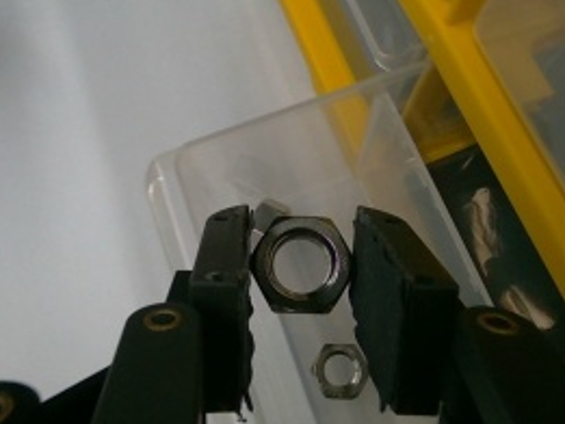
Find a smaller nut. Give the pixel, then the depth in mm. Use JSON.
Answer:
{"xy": [338, 368], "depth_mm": 207}

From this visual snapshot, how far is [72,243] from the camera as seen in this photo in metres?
0.239

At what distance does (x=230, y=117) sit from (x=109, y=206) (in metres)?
0.081

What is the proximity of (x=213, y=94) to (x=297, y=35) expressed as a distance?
0.056 meters

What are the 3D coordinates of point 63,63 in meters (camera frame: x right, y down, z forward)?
(-0.130, -0.088, 0.270)

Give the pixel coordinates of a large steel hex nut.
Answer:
(301, 265)

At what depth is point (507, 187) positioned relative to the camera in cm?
13.1

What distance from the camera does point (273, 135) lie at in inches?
6.18

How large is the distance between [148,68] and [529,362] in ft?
0.836

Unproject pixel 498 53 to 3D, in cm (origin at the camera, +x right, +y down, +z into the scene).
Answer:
(5.7, -4.2, 12.6)

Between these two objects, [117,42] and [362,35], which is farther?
[117,42]

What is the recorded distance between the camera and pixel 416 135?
0.207 m

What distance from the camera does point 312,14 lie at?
247mm

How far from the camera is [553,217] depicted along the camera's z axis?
0.121 m

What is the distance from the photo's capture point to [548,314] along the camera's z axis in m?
0.226

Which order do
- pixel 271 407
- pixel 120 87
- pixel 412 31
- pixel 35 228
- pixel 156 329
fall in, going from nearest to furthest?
pixel 156 329, pixel 412 31, pixel 271 407, pixel 35 228, pixel 120 87

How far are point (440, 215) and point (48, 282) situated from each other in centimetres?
19.3

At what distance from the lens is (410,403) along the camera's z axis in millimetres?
77

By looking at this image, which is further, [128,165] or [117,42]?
[117,42]
